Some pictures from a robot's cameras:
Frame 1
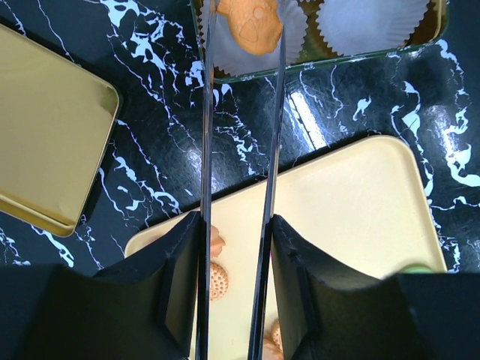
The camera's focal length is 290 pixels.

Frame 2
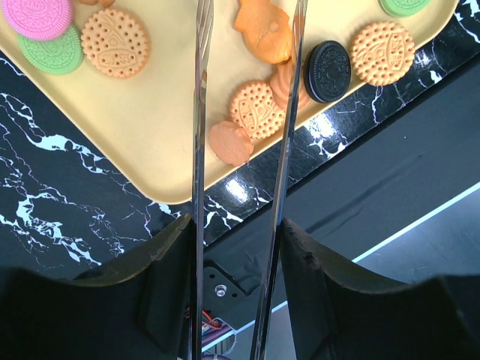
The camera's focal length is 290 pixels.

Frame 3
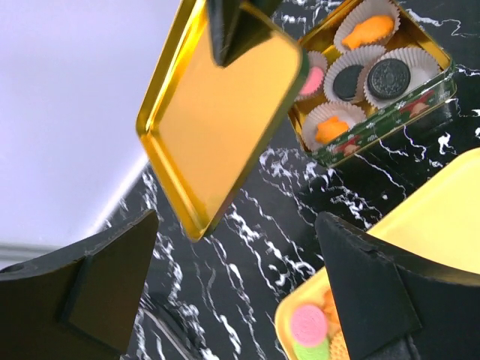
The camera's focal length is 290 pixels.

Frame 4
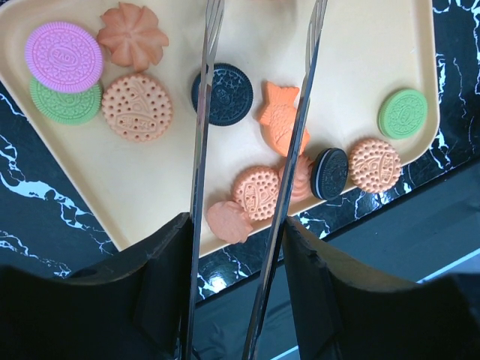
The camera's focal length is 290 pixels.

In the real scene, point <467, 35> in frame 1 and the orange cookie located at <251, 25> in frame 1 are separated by 7.4 inches, point to point.
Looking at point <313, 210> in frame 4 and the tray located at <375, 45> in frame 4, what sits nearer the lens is the tray located at <375, 45> in frame 4.
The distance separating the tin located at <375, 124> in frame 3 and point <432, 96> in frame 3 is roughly 2.3 inches.
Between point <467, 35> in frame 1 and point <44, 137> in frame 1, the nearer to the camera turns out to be point <467, 35> in frame 1.
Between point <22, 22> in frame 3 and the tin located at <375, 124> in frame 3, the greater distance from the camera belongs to point <22, 22> in frame 3.
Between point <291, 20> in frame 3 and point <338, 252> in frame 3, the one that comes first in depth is point <338, 252> in frame 3.
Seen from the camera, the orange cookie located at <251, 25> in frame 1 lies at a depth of 7.6 inches.
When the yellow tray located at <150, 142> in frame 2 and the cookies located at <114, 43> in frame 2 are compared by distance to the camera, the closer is the cookies.
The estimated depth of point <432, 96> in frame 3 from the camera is 11.8 inches.
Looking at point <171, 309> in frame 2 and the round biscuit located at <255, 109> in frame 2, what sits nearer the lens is point <171, 309> in frame 2.
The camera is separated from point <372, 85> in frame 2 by 10.2 inches.
